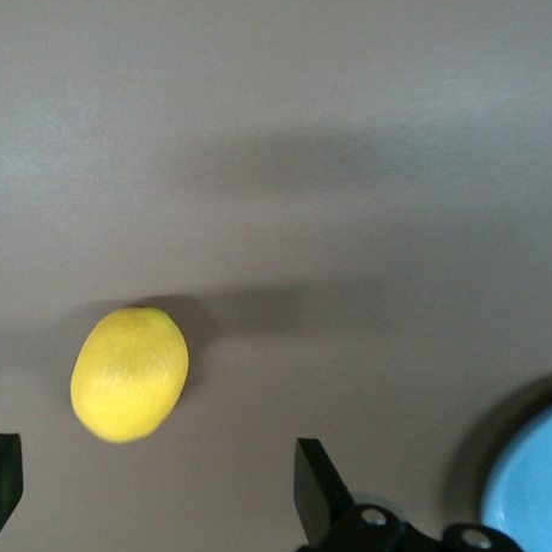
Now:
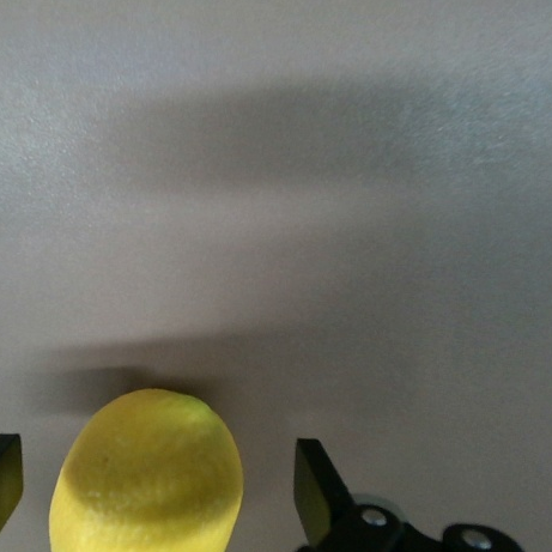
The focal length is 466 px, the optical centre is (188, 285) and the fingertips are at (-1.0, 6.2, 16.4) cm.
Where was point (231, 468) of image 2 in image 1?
[179, 346]
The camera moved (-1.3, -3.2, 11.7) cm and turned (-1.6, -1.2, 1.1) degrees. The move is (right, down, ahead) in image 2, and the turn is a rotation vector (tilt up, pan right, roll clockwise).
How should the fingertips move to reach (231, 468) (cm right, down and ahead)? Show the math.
In image 1: (179, 346)
Lens distortion: small
Corrected for the turn = (179, 346) rotated by (1.6, 1.2, -1.1) degrees = (190, 333)
Disparity in y = 333 - 468 = -135 px
Pixels from centre = 333 - 285 = 48 px
Depth = (focal length * move down - pixels from centre * move ahead) / disparity = (466 * (-3.2) - 48 * 11.7) / (-135) = (-1491.2 - 561.6) / (-135) = -2052.8 / (-135) = 15.2 cm
Right of the camera = (x - centre x) * depth / focal length = (231 - 188) * 15.2 / 466 = 1.4 cm
Down from the camera = (y - centre y) * depth / focal length = (468 - 285) * 15.2 / 466 = 6.0 cm
From the fingertips = (right, down, depth) - fingertips = (1.4, 6.0, 15.2) - (-1.0, 6.2, 16.4) = (2.4, -0.2, -1.2) cm
Between the fingers? maybe
